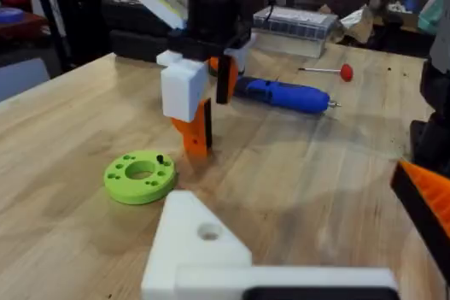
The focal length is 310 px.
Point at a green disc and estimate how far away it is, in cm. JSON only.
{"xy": [141, 173], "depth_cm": 42.1}
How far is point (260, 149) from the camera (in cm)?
48.4
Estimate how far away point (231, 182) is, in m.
0.420
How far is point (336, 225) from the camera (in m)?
0.371
